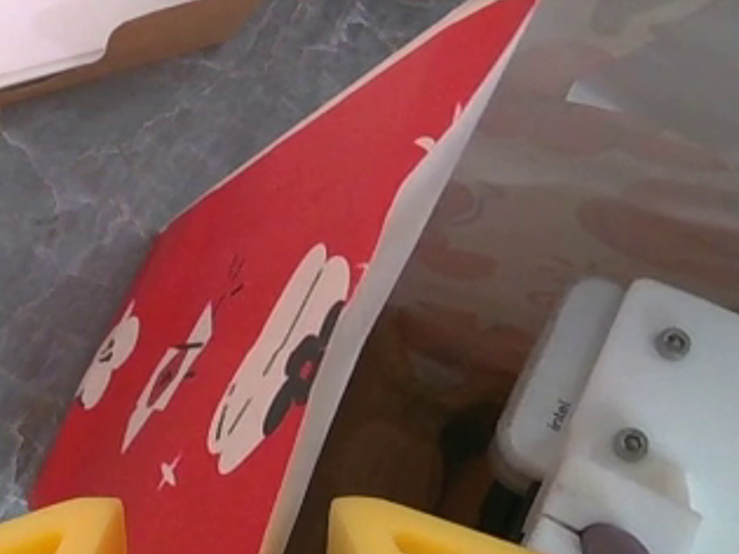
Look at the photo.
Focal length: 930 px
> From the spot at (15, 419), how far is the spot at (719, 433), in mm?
~232mm
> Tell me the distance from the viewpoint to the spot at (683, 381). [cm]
~17.1cm
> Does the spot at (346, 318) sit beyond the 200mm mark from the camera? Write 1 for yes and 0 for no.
0
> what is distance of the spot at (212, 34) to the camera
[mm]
~341mm
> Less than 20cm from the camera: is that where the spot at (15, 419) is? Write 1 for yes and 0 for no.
0
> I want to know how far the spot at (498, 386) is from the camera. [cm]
~33.4cm
